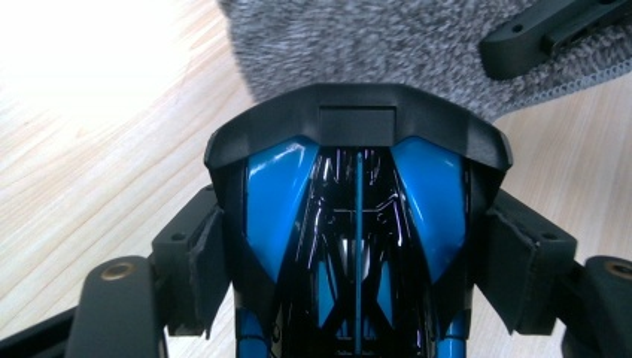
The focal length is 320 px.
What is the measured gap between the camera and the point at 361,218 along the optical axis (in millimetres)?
71

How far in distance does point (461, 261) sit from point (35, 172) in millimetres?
231

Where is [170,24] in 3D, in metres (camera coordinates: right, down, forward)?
(-0.115, -0.122, 0.254)

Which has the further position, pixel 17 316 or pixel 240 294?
pixel 17 316

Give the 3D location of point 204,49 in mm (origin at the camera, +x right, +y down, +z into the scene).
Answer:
(-85, -99, 247)

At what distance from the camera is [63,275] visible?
16.7 cm

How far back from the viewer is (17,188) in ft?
0.60

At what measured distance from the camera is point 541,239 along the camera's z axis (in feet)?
0.19

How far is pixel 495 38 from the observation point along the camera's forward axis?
110mm

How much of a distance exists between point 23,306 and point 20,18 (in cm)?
21.2

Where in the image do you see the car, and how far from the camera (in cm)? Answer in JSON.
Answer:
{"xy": [358, 224], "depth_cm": 7.1}

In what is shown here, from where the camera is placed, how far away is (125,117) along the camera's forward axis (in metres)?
0.21

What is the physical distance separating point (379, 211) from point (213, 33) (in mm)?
241

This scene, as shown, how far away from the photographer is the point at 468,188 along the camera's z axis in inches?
2.80

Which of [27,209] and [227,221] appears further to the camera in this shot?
[27,209]

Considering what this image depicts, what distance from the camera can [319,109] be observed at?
0.226ft

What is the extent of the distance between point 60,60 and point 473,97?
0.876ft

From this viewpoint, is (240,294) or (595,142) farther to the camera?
(595,142)
